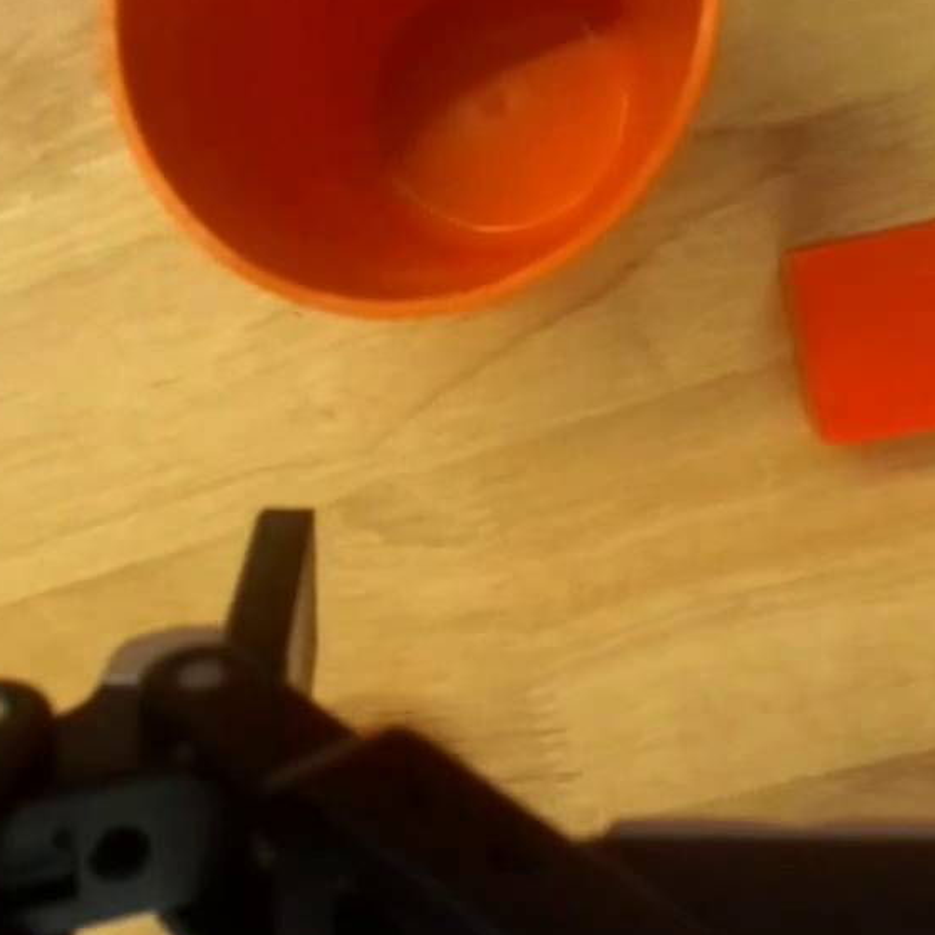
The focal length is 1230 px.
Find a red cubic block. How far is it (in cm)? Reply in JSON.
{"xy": [909, 310], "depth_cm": 19.3}
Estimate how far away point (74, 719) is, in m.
0.117
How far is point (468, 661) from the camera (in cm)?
24.2
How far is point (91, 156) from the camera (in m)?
0.250
